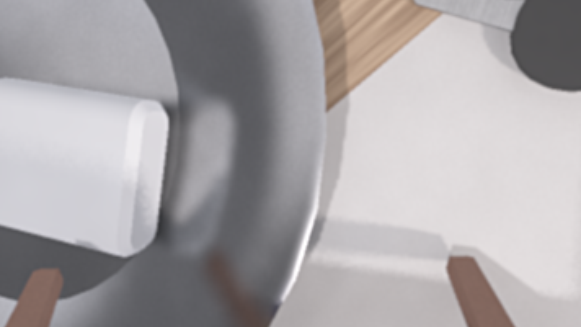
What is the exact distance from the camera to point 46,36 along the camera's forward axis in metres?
0.145

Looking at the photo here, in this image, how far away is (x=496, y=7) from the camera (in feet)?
0.384

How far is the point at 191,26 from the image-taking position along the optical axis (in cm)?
12.9

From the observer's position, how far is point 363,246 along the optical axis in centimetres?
13.1

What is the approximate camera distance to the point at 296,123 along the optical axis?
0.115 meters

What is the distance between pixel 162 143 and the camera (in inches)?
5.18

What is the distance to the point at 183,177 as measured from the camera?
0.445 ft

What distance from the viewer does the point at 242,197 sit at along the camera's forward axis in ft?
0.407
